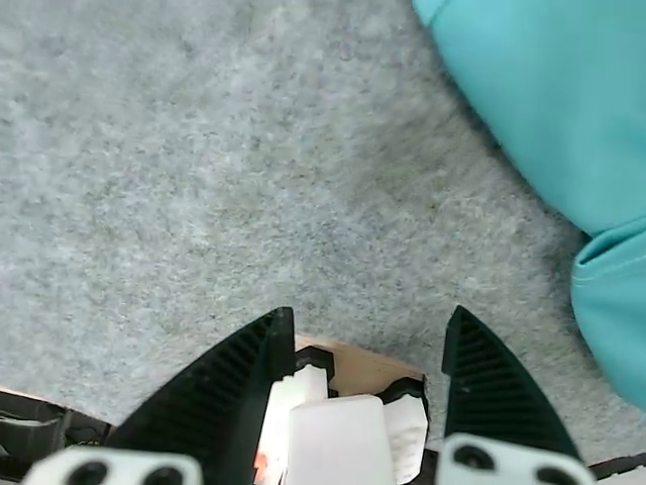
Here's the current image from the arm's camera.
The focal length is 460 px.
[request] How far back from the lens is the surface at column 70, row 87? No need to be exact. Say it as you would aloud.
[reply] five inches
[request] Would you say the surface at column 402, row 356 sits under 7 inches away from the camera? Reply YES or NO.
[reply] NO
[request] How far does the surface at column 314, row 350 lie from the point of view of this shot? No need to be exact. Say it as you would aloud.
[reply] eight inches
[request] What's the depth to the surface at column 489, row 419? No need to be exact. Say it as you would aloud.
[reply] three inches
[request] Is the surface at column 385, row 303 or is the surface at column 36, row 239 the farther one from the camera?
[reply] the surface at column 385, row 303
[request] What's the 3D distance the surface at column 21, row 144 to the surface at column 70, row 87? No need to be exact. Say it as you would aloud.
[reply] one inch
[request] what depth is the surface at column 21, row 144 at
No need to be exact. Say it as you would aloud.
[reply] six inches
